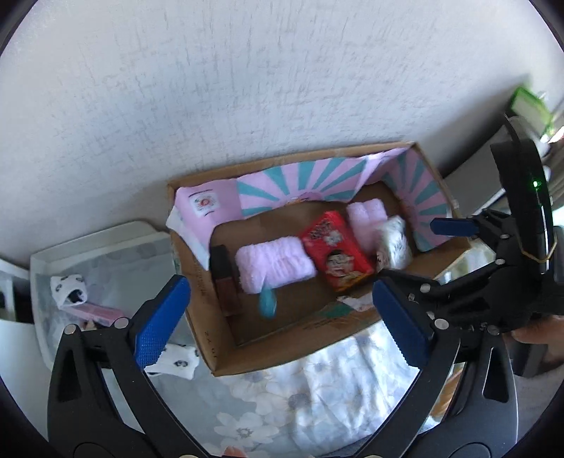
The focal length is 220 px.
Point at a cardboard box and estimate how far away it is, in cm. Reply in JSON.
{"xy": [226, 349], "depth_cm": 18.4}
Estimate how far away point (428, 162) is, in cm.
21.8
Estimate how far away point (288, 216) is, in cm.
27.7
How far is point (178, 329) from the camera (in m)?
0.23
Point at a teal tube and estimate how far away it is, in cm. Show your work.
Pixel: (267, 304)
Endpoints: (267, 319), (268, 286)
Apparent size = sqrt((268 - 267)^2 + (319 - 286)^2) = 33 px
Physical size ≈ 3.7 cm
Distance from the camera = focal length * physical size / apparent size = 220 * 3.7 / 33 = 24.7 cm
